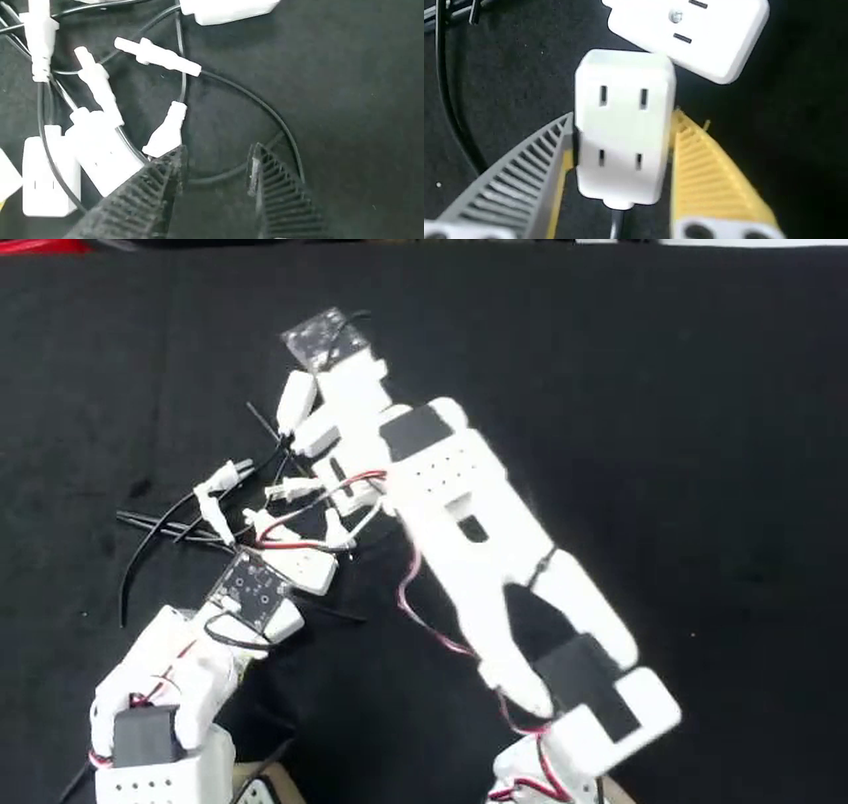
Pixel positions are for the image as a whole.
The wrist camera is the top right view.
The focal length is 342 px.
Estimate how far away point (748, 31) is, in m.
0.110
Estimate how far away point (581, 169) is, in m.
0.119
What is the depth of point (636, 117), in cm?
11.1
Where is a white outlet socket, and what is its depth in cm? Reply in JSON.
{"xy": [626, 128], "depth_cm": 11.2}
